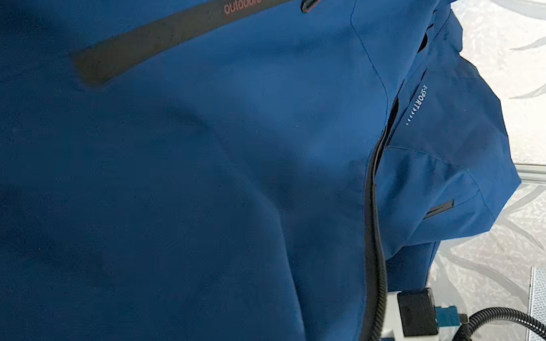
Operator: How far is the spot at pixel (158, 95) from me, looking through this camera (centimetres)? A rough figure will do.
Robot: From the viewpoint of this photo, the spot at pixel (158, 95) is 16 centimetres away.
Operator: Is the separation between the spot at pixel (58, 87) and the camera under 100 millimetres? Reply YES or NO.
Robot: NO
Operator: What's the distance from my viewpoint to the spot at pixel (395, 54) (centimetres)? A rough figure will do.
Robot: Relative to the camera, the spot at pixel (395, 54) sits at a depth of 31 centimetres.
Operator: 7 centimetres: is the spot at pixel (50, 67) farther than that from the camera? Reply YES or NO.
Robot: YES
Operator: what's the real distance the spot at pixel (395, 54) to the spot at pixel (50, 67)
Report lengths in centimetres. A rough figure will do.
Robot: Straight-line distance, the spot at pixel (395, 54) to the spot at pixel (50, 67): 28 centimetres.
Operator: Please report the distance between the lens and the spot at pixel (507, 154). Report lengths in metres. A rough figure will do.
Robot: The spot at pixel (507, 154) is at a depth of 0.44 metres.
